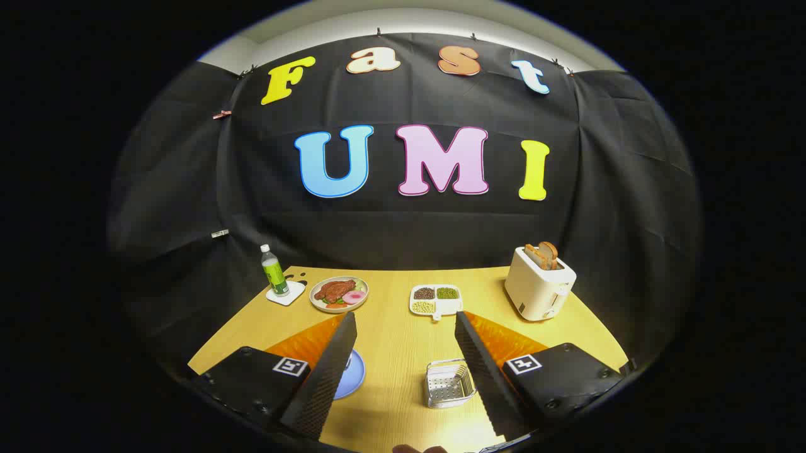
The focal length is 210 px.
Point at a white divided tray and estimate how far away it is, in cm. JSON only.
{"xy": [436, 299], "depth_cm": 60.2}
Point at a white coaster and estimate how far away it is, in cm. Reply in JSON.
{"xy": [287, 299], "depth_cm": 61.3}
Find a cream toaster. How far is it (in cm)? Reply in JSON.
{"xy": [539, 286], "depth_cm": 41.6}
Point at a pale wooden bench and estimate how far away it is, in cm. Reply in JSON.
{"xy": [397, 352], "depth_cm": 41.1}
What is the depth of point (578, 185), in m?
0.759
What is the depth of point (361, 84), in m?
0.616
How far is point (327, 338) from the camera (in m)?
0.100
